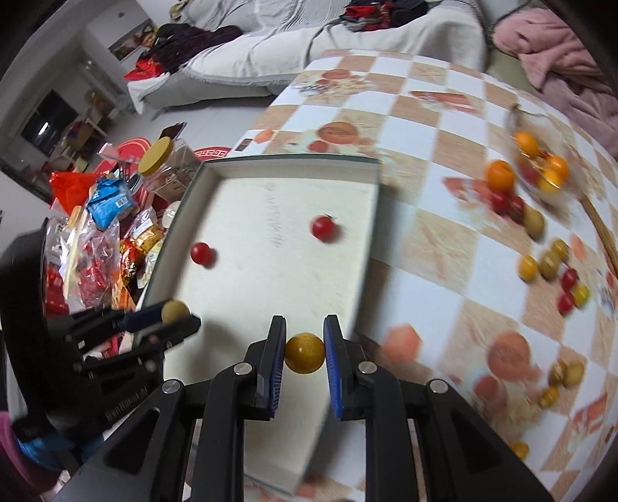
Picture this frame reflected across its vertical center line. On which side of the red cherry tomato at [323, 225], right or left, does the orange at [496, 177] land?

left

Looking from the camera, on which side of the red cherry tomato at [323, 225] would you find the orange at [496, 177], right or left?

right

